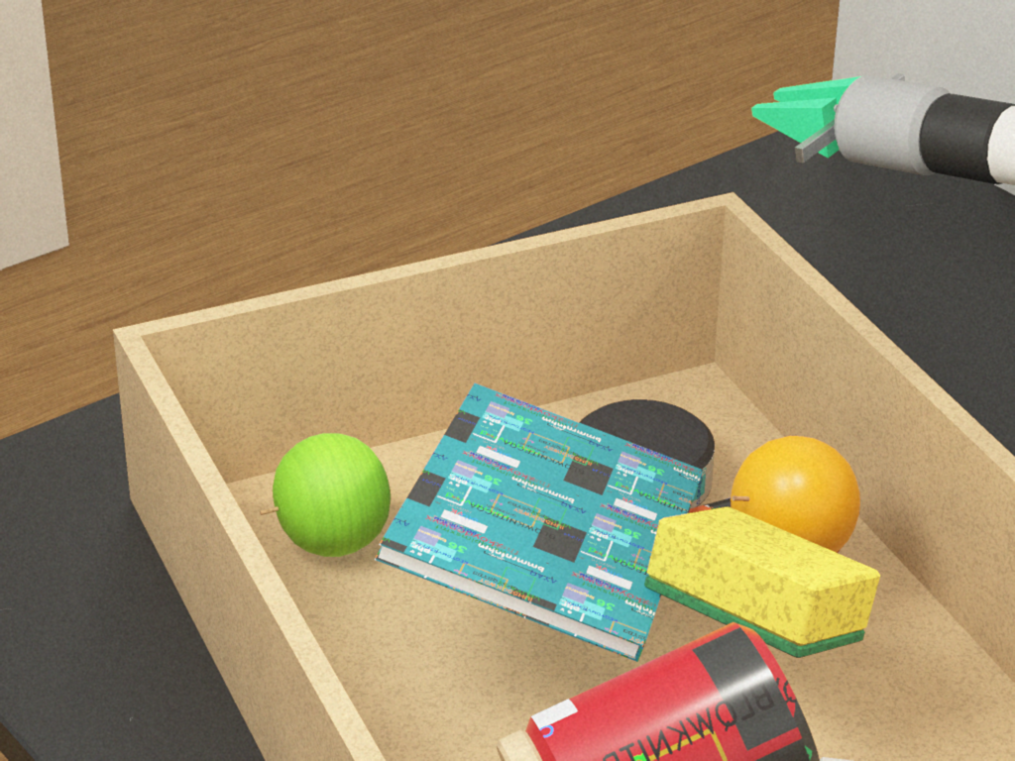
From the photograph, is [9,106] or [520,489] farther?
[9,106]

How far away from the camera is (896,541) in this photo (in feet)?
4.355

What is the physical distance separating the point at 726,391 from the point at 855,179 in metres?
0.307

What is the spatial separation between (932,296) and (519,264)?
33.6 cm

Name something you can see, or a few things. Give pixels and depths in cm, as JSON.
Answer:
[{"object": "book", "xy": [541, 519], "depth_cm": 121.4}]

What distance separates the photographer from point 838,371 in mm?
1346

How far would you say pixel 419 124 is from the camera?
3129 millimetres

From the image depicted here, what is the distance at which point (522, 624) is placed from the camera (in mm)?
1279

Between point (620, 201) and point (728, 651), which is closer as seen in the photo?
point (728, 651)

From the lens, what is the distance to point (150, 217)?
2.916 m

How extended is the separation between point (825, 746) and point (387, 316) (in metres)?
0.369

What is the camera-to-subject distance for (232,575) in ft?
3.824

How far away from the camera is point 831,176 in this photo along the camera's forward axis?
1.710 metres

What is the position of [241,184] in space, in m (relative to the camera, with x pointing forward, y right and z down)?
(2.987, -0.344, -0.253)

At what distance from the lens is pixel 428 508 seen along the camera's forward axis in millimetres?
1189

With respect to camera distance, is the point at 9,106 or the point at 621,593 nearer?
the point at 621,593

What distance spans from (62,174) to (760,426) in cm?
175.6

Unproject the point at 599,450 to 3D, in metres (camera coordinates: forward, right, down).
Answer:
(1.301, 0.052, 0.039)
